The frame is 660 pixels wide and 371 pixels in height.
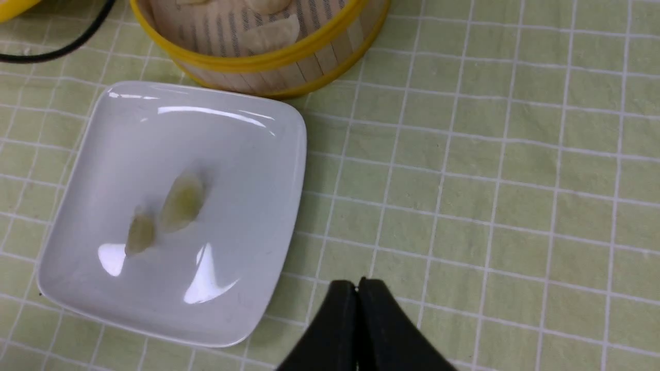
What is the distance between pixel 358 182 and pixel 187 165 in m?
0.17

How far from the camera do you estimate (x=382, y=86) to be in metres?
0.46

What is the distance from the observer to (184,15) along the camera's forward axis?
47.8cm

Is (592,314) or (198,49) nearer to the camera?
(592,314)

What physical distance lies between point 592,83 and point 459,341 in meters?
0.26

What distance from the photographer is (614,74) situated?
41.8 centimetres

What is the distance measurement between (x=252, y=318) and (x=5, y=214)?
0.996 feet

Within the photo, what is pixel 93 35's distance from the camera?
53.6 cm

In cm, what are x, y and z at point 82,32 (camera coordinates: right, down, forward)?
(-29.6, -18.6, 54.1)

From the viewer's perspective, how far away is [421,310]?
15.49 inches

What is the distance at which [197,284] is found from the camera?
43.1 centimetres

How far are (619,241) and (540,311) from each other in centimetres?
8.5

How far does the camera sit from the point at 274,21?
464 millimetres

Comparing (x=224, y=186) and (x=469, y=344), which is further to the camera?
(x=224, y=186)

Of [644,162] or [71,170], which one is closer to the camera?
[644,162]

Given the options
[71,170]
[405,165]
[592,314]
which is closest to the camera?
[592,314]

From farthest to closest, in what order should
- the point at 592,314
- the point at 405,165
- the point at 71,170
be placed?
the point at 71,170 → the point at 405,165 → the point at 592,314

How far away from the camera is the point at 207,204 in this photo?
45.0 centimetres

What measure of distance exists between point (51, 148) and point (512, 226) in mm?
473

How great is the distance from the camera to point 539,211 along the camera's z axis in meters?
0.40

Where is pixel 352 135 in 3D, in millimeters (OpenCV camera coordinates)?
(12, -56, 447)

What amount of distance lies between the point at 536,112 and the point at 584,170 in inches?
2.59

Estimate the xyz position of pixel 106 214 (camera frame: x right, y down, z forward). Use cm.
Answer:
(-23.1, 2.0, 46.6)
